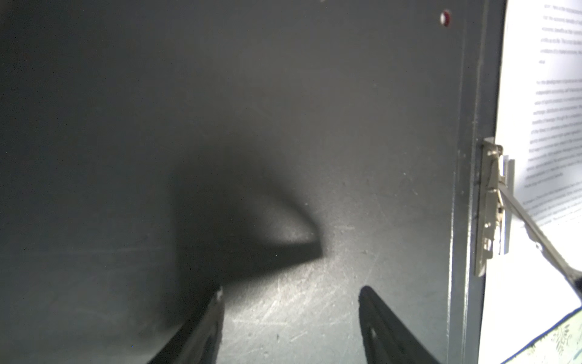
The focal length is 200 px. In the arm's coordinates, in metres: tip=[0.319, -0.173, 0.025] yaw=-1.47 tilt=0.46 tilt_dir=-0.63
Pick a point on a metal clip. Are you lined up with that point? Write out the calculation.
Metal clip: pixel (491, 205)
Spot straight below the gripper: (282, 285)
Gap right in the image ≈ 0.163 m
Gap up in the image ≈ 0.027 m
Image right, in the arm's axes = (cos(yaw), sin(yaw)) = (cos(-1.47), sin(-1.47)) = (0.101, -0.995)
Image up, in the arm's axes = (-sin(yaw), cos(yaw)) = (0.995, 0.101)
Move = gap right × image right + gap up × image up = 0.163 × (0.101, -0.995) + 0.027 × (0.995, 0.101) = (0.043, -0.159) m
Target = tip + move = (0.319, -0.173) + (0.043, -0.159) = (0.362, -0.332) m
Distance to move = √(0.043² + (-0.159)²) = 0.165 m
Lined up (within 0.02 m)? 0.165 ≥ 0.02, so no
